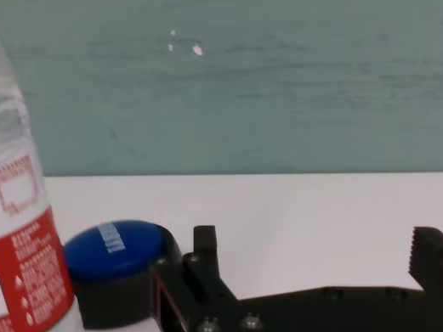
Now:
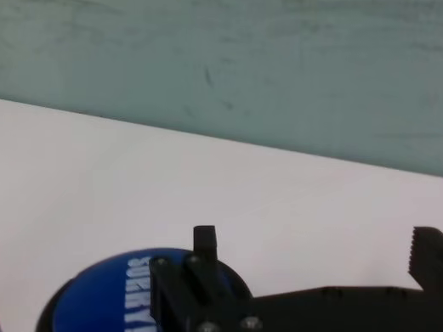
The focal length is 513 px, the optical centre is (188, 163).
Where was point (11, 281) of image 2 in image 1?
hidden
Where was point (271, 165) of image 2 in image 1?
[167, 185]
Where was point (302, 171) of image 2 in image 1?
[188, 185]
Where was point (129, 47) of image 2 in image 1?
[49, 122]
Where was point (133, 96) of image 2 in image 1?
[55, 158]
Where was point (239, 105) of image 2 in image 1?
[138, 151]
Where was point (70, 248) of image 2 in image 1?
hidden
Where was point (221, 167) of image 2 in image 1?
[133, 193]
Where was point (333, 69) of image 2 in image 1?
[195, 116]
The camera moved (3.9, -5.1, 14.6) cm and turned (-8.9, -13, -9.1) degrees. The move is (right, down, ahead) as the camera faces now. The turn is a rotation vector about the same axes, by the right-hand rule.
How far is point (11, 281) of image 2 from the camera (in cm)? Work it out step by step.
Same point in image 1: hidden, so can't triangulate
Depth: about 25.7 cm
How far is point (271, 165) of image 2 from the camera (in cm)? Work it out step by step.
Same point in image 1: (167, 185)
Lens distortion: small
With the camera's turn undone = (167, 185) rotated by (8.9, 13, 9.1) degrees = (288, 110)
Disparity in y = 110 - 165 = -55 px
Pixels from centre = 110 - 163 = -53 px
Depth = (focal length * move down - pixels from centre * move ahead) / disparity = (513 * (-5.1) - (-53) * 14.6) / (-55) = (-2616.3 - (-773.8)) / (-55) = -1842.5 / (-55) = 33.5 cm
